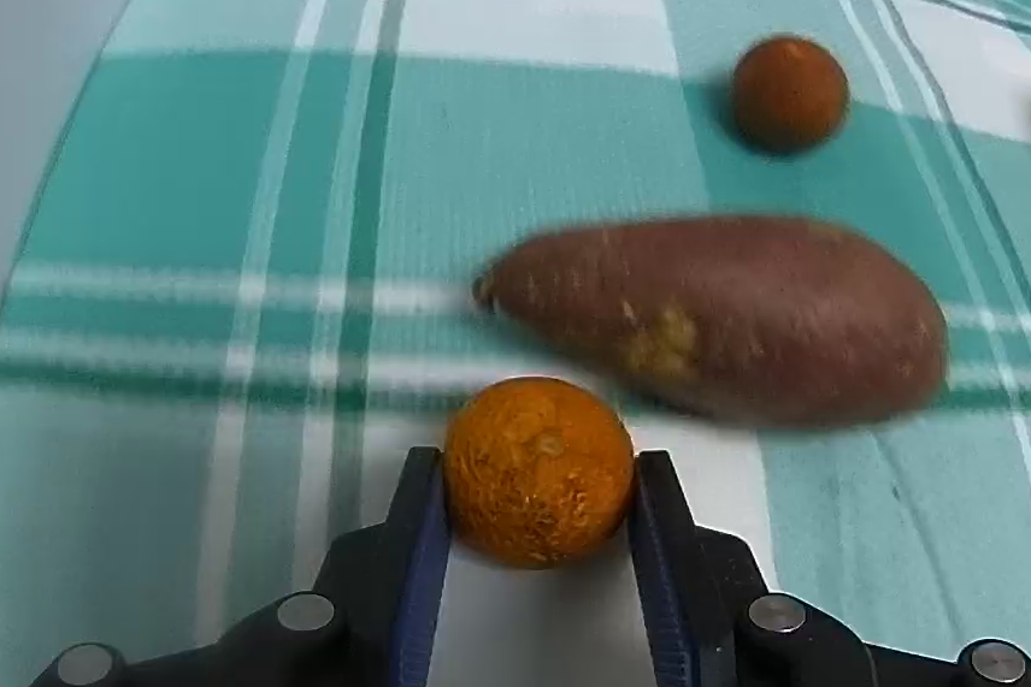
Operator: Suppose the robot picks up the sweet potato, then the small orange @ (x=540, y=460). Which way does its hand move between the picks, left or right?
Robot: left
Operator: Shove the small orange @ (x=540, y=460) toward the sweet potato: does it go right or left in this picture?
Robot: right
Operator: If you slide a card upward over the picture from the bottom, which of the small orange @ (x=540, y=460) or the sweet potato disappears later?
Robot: the sweet potato
